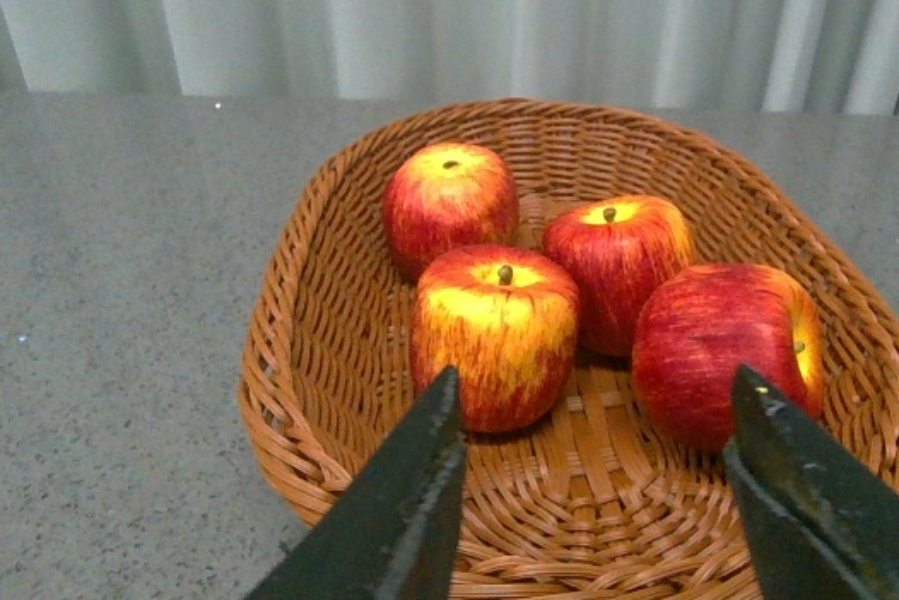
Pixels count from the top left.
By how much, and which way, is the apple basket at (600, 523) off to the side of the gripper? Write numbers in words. two centimetres right
